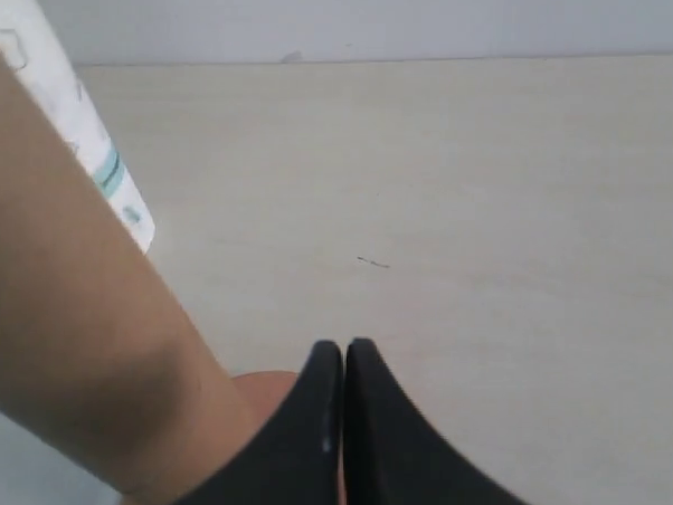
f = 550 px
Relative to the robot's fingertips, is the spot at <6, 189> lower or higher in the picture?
higher
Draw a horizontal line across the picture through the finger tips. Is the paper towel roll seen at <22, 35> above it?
yes
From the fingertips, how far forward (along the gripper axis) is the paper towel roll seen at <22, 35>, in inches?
6.2 in
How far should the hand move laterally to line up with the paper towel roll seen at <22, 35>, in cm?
left: 14.0 cm
